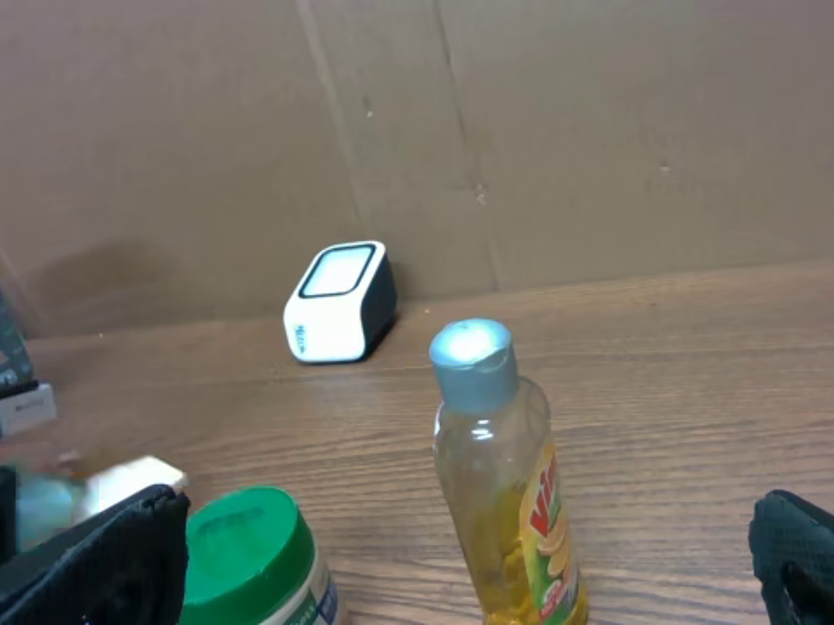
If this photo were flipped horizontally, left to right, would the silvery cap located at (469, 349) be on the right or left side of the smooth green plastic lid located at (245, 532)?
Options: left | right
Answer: left
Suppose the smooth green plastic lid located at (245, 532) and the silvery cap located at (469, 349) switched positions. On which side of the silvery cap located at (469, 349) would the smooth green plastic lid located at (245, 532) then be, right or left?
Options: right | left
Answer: right
